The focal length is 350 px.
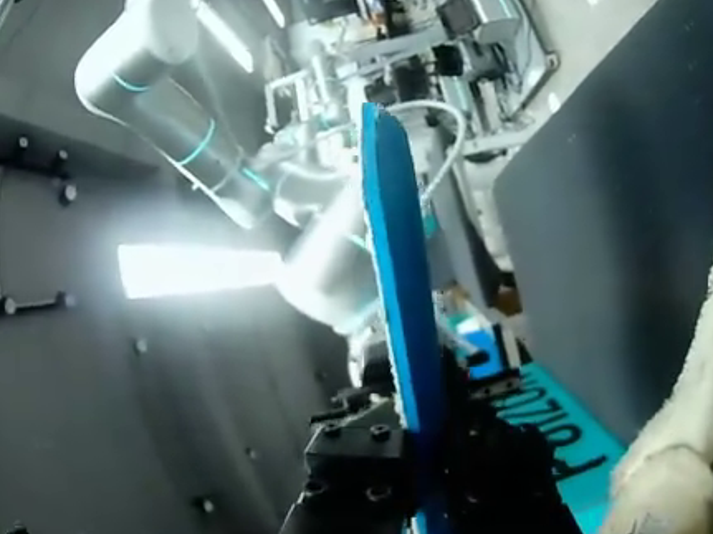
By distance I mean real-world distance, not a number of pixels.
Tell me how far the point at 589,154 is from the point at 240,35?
562.5 cm

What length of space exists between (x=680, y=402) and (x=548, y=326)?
0.416m

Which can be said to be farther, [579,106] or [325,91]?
[325,91]

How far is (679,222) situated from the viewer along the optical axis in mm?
146

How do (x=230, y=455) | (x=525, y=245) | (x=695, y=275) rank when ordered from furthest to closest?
(x=230, y=455) → (x=525, y=245) → (x=695, y=275)

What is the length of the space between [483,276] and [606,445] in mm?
998

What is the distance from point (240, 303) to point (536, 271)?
12.773 feet

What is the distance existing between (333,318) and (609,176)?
303mm

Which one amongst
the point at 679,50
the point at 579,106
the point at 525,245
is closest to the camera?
the point at 679,50

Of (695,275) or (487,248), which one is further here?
(487,248)

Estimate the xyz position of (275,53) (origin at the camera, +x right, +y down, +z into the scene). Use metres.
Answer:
(-1.494, -3.445, 4.886)

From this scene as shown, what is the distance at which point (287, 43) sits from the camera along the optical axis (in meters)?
4.959

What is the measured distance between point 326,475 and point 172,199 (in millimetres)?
3647

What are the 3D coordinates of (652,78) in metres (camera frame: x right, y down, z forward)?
(0.169, -0.118, 0.130)

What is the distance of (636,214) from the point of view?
0.195 meters

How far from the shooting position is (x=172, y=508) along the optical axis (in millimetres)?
2181

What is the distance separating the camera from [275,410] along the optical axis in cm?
406.2

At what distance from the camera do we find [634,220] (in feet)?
0.653

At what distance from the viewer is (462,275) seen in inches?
66.80

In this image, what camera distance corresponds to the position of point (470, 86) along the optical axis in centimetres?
273.0

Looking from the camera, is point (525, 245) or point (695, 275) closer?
point (695, 275)

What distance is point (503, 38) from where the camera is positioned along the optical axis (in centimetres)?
149.1

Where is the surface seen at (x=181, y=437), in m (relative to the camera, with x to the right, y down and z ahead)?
(-1.675, 1.499, 2.633)
